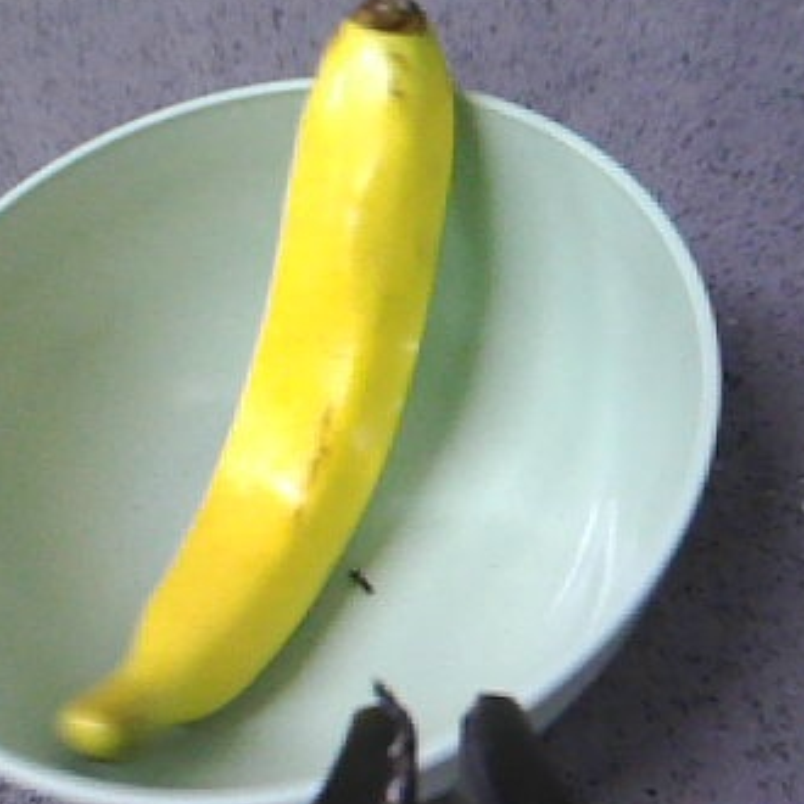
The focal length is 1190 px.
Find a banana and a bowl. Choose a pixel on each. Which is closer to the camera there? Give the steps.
Banana: at (349, 293), depth ≈ 29.7 cm
Bowl: at (42, 417), depth ≈ 33.0 cm
Comparison: 29.7 < 33.0
Closer to the camera: banana
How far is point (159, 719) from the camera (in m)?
0.284
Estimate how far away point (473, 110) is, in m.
0.302
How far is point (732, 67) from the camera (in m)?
0.441
